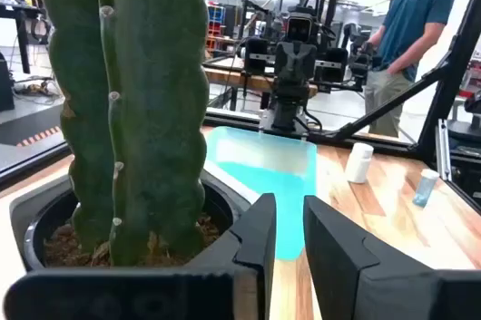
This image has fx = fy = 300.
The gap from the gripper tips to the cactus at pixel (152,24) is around 97mm.
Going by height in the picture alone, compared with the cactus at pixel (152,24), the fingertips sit lower.
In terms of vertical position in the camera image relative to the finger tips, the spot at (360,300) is further down.
